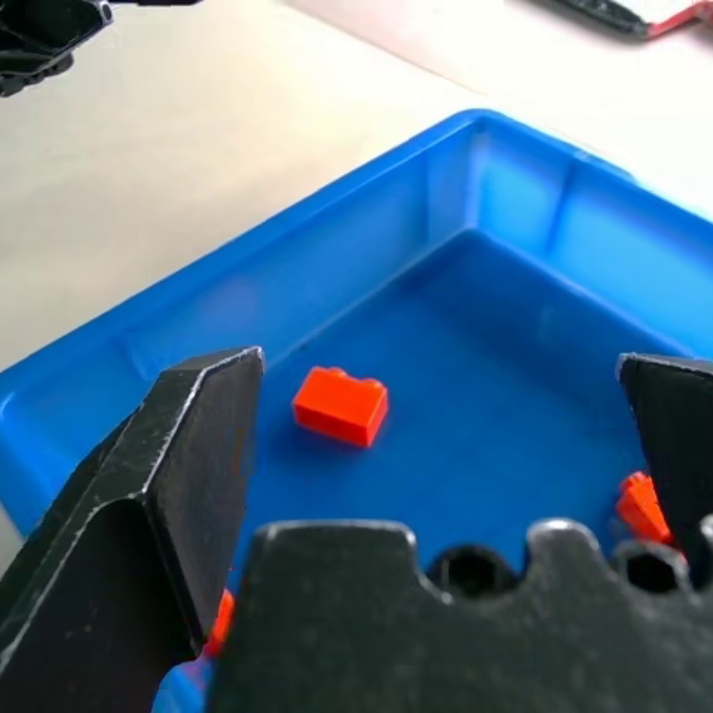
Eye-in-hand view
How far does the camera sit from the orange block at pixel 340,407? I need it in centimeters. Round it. 23 cm
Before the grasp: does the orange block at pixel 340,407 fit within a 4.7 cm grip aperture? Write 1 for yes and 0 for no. 1
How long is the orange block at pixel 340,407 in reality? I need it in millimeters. 35 mm
